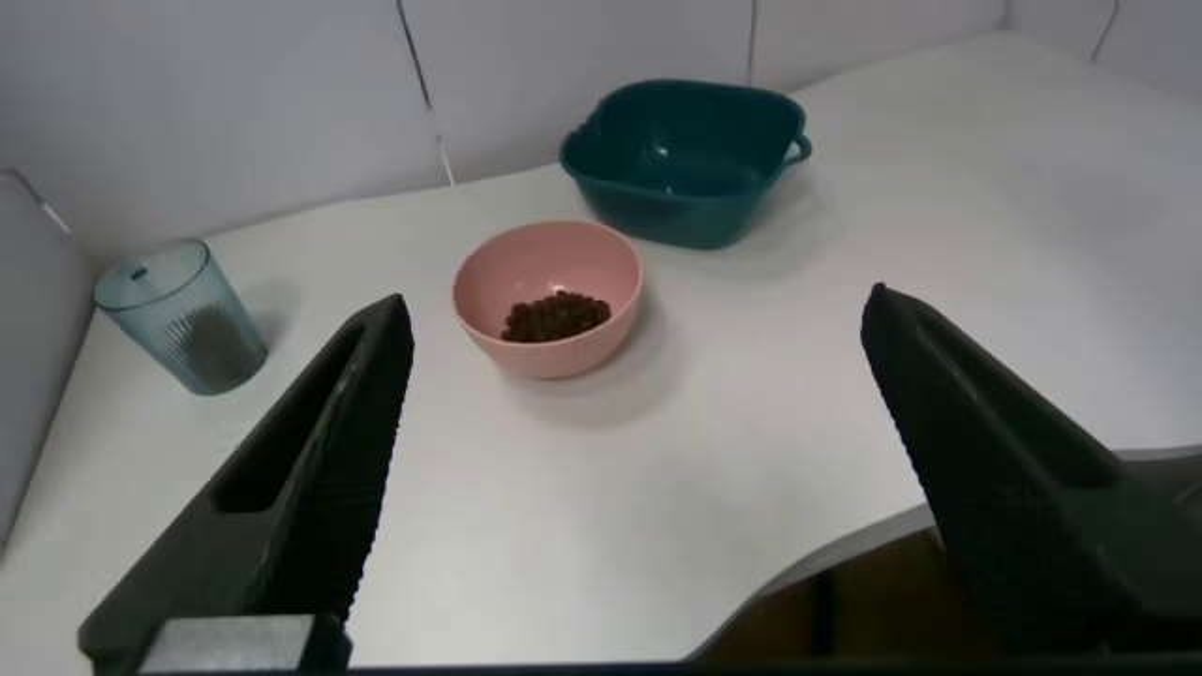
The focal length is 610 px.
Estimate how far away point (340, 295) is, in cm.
57.9
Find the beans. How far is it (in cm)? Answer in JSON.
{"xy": [554, 314], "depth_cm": 48.9}
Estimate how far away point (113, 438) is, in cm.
48.0
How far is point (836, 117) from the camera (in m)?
0.71
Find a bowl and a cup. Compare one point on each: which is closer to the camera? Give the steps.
Bowl: at (493, 278), depth ~ 50.1 cm
Cup: at (183, 322), depth ~ 44.8 cm
Compare the depths: 44.8 < 50.1
Closer to the camera: cup
